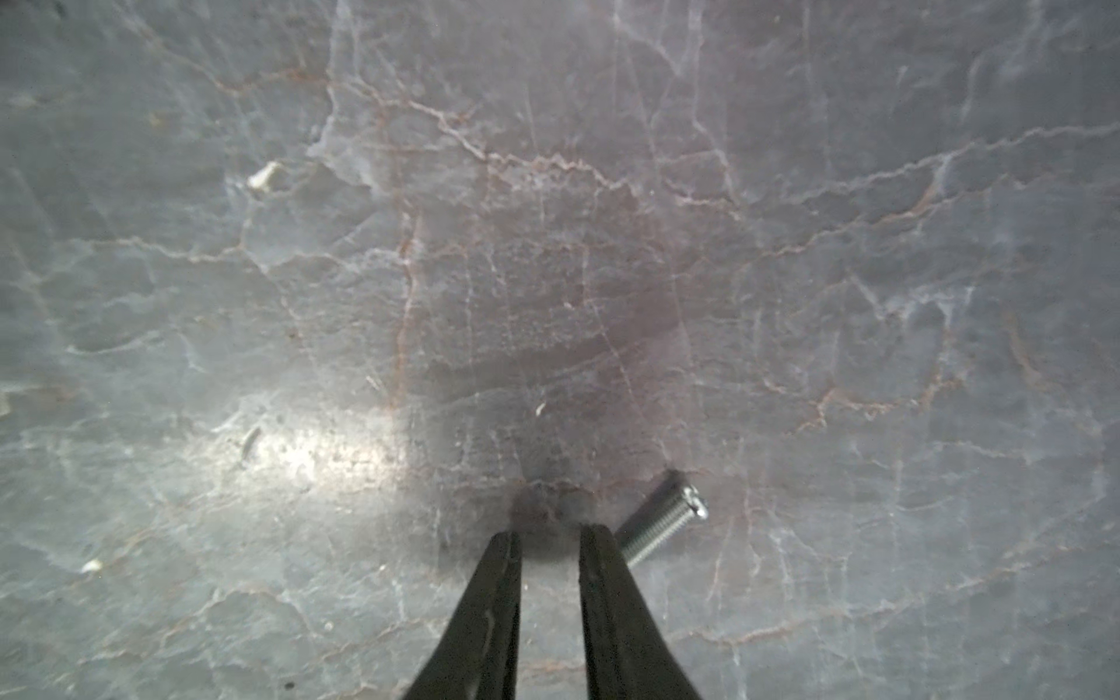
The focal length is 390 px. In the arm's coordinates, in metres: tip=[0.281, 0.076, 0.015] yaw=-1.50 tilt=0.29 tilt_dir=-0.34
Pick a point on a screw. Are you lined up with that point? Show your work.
Screw: at (674, 504)
Going straight down, the gripper lands at: (550, 539)
Gap right in the image ≈ 0.033 m
Gap up in the image ≈ 0.008 m
Image right, in the arm's axes = (cos(yaw), sin(yaw)) = (cos(-1.50), sin(-1.50)) = (0.071, -0.997)
Image up, in the arm's axes = (-sin(yaw), cos(yaw)) = (0.997, 0.071)
Move = gap right × image right + gap up × image up = 0.033 × (0.071, -0.997) + 0.008 × (0.997, 0.071) = (0.010, -0.032) m
Target = tip + move = (0.281, 0.076) + (0.010, -0.032) = (0.291, 0.044) m
Distance to move = √(0.010² + (-0.032)²) = 0.034 m
Lined up (within 0.02 m)? 0.034 ≥ 0.02, so no
